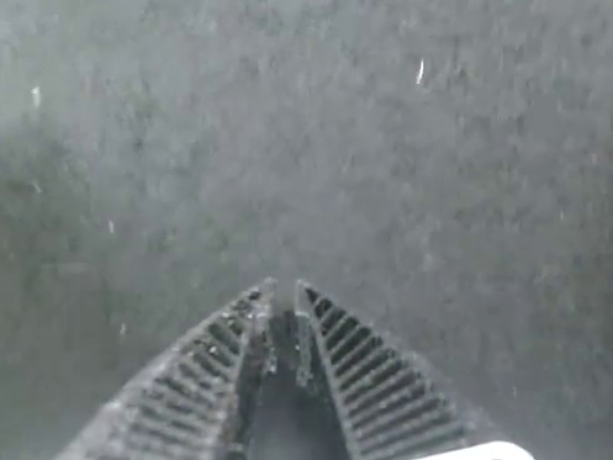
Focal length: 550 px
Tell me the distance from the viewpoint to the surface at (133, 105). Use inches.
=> 6.1
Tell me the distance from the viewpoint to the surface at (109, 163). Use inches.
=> 6.1
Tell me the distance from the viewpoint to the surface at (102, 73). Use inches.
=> 6.2
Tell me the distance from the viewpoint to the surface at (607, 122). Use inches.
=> 5.7
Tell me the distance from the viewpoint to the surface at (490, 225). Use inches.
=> 5.6
